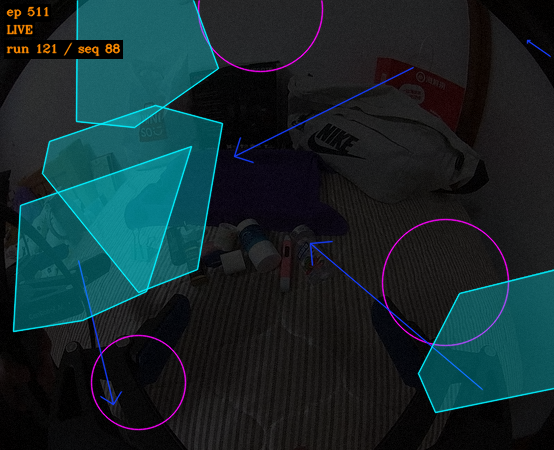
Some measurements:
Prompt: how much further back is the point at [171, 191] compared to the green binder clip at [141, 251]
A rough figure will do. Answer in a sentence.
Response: Depth difference is 115 mm.

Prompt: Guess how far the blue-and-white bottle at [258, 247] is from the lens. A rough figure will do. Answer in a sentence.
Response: Its depth is about 269 mm.

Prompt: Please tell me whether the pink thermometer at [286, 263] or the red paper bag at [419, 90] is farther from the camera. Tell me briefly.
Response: Probably the red paper bag.

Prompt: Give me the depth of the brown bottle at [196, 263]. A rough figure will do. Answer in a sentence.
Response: It's about 282 mm away.

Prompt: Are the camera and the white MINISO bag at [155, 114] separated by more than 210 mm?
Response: Yes.

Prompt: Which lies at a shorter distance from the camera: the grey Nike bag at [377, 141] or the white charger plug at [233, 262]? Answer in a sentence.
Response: The white charger plug is nearer the lens.

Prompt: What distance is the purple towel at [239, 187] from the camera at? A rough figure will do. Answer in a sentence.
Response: It's 407 mm away.

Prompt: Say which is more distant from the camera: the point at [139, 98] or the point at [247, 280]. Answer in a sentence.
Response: I think the point at [139, 98].

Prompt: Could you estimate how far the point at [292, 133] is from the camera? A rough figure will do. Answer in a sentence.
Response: The depth is 466 mm.

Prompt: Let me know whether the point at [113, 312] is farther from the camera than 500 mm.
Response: No.

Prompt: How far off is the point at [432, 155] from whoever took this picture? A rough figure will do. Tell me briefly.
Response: Somewhere near 266 mm.

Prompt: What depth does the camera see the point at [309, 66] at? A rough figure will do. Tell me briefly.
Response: Maybe 403 mm.

